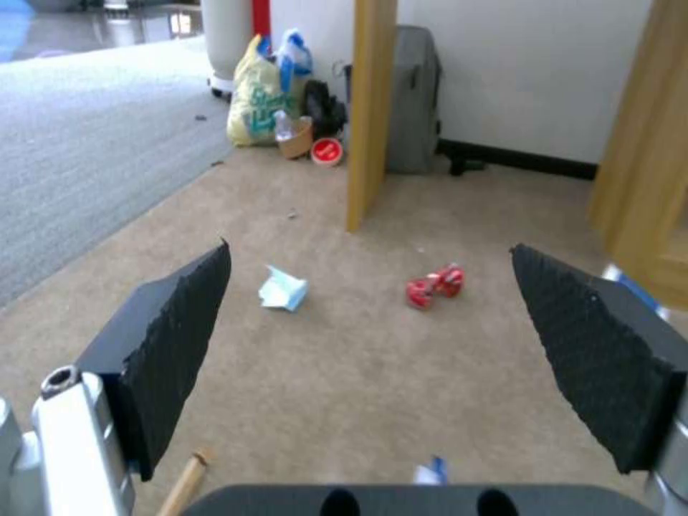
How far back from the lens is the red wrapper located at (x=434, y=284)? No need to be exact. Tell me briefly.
Maybe 73 cm.
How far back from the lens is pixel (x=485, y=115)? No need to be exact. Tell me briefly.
Maybe 132 cm.
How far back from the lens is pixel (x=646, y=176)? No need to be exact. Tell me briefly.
Maybe 79 cm.
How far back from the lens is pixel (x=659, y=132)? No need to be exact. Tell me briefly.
Maybe 77 cm.
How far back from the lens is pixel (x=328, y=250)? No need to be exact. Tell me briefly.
Maybe 88 cm.
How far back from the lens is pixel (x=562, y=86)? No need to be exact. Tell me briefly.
Maybe 122 cm.
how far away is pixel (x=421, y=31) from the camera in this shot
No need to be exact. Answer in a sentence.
Its depth is about 120 cm.
